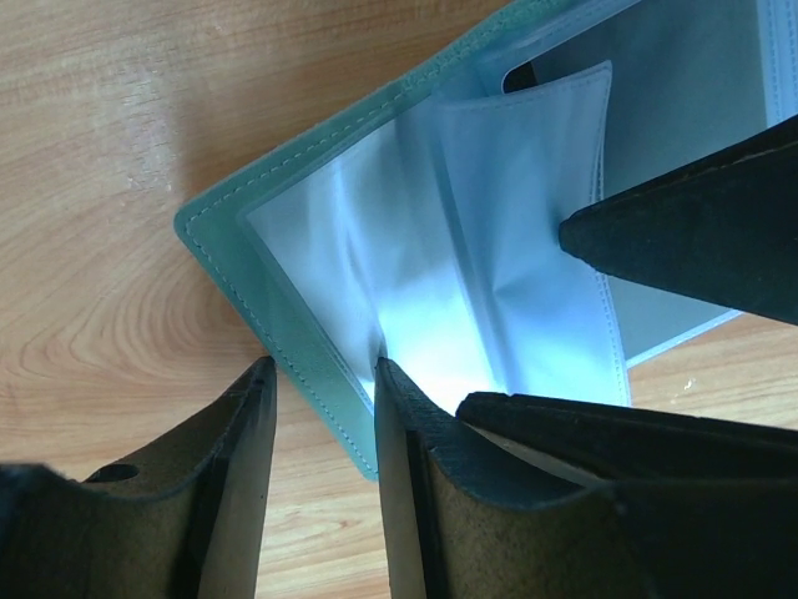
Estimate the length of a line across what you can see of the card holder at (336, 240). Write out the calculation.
True size ~ 13.7 cm
Opposite edges: (289, 373), (797, 61)
Size in pixels = sqrt((797 - 289)**2 + (373 - 61)**2) = 596 px
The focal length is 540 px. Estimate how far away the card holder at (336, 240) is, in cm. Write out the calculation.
Distance from the camera = focal length * true size / size in pixels = 540 * 13.7 / 596 = 12.4 cm
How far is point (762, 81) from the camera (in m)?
0.117
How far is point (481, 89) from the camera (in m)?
0.117
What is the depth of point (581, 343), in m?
0.143
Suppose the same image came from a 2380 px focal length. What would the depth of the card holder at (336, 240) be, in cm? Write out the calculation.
Distance from the camera = focal length * true size / size in pixels = 2380 * 13.7 / 596 = 54.7 cm
